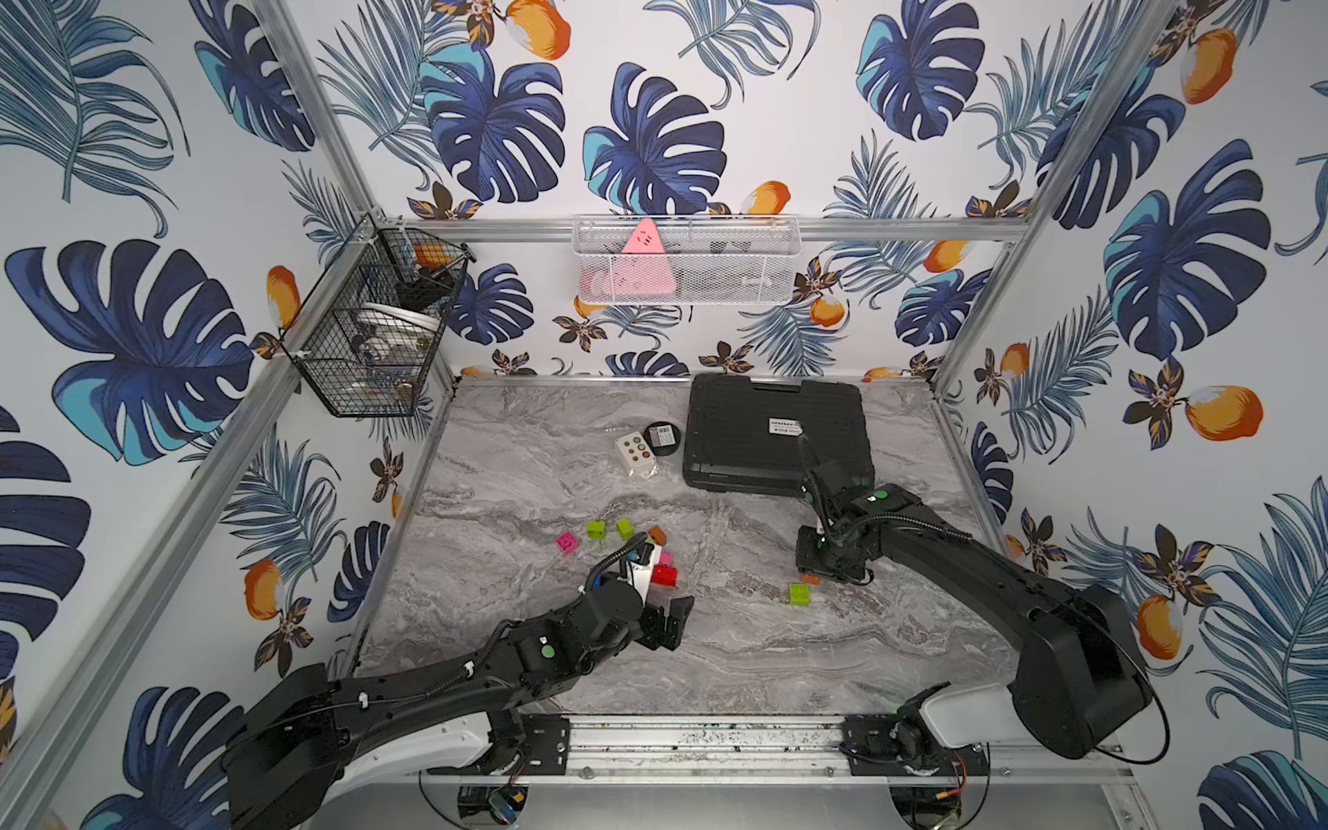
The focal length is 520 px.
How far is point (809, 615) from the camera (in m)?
0.89
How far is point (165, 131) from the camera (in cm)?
57.0
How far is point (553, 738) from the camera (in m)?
0.76
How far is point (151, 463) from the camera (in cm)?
54.4
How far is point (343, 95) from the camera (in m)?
0.80
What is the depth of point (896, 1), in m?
0.71
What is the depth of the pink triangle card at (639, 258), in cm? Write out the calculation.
True span ≈ 12.4 cm
Endpoints: (639, 221), (639, 294)
Span in the image = 294 - 221 = 73 px
Distance = focal length · true span / span in the image = 520 · 12.4 / 73 = 88.3 cm
